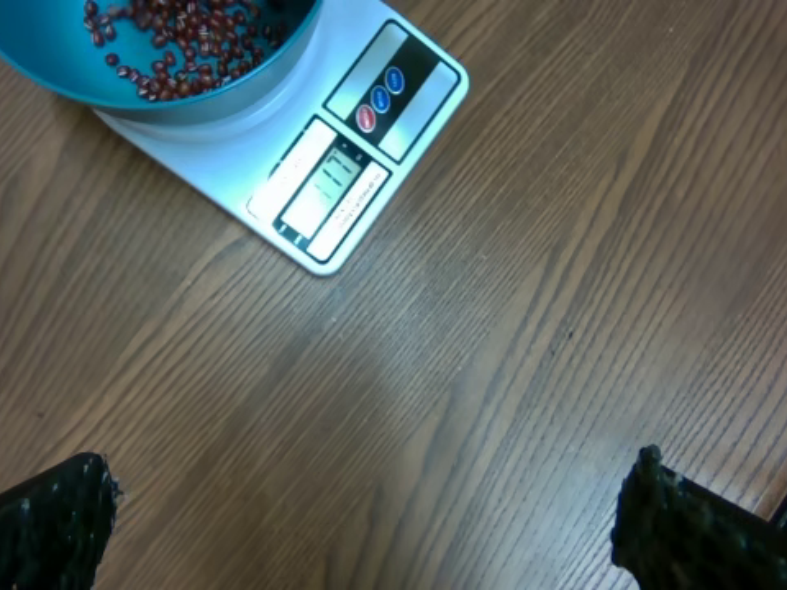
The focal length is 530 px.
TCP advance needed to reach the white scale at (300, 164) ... 230 millimeters
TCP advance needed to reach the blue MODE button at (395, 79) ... 262 millimeters
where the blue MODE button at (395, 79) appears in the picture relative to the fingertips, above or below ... above
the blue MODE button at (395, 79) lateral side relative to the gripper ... right
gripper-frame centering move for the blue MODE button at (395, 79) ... right: 12 millimeters, then up: 50 millimeters
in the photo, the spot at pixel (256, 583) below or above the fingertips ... below
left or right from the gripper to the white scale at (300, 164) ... left
